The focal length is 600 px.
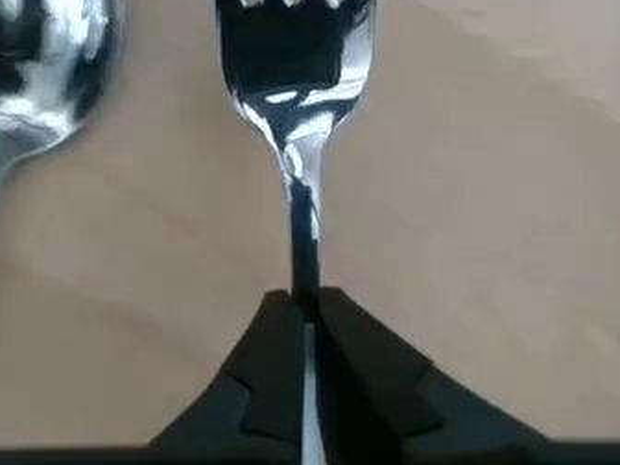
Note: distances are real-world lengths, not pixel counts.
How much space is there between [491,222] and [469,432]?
0.102m

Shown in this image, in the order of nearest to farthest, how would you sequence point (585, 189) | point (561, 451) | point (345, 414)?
point (561, 451)
point (345, 414)
point (585, 189)

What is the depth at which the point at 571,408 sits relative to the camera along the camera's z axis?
17.1 cm

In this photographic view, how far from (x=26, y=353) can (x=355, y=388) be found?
0.308 ft

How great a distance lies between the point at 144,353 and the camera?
142 mm

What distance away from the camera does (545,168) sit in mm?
159

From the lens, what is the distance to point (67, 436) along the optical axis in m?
0.139

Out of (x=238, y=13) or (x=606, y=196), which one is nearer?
(x=238, y=13)

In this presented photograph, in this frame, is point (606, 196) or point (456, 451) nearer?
point (456, 451)

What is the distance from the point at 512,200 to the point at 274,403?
0.360ft

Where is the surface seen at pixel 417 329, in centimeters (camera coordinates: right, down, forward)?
(2.7, 2.4, 15.7)

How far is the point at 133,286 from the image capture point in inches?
5.50

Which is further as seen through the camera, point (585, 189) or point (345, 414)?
point (585, 189)

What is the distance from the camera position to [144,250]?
139 millimetres

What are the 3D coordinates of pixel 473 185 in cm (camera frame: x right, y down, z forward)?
(4.0, -1.2, 15.5)

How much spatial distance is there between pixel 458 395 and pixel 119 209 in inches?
3.62

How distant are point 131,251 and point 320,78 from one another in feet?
0.211

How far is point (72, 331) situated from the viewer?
137 mm

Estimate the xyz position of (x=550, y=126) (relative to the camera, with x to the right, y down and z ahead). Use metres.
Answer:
(0.060, -0.027, 0.158)

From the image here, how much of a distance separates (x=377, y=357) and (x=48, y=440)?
0.096 meters

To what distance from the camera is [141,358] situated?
0.142 metres

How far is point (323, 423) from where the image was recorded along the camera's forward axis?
3.55 inches

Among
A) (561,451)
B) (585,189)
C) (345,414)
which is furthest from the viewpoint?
(585,189)
